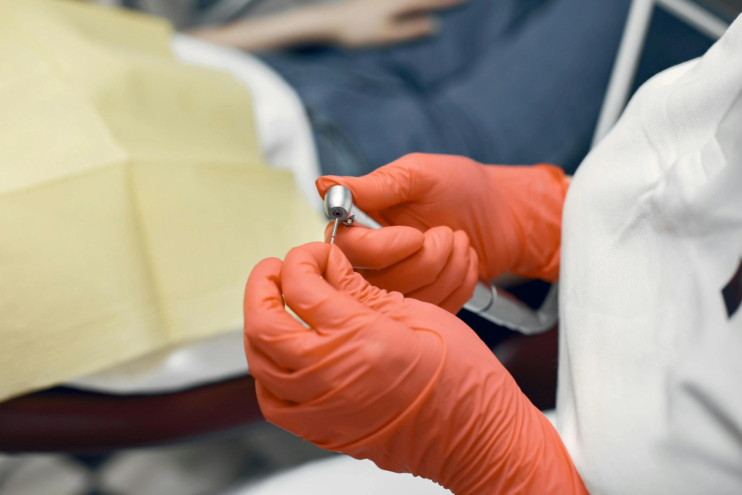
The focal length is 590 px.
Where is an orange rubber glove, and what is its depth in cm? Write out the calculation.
Position in the image: (463, 206)
Edge pixels: (321, 195), (559, 220)
Apparent span = sqrt((559 - 321)**2 + (220 - 195)**2) = 239 px
True span ~ 17.0 cm
Depth = focal length * true span / apparent span = 590 * 17.0 / 239 = 42.0 cm
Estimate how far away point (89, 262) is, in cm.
41.0
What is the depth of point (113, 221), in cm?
42.2
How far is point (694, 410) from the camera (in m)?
0.288
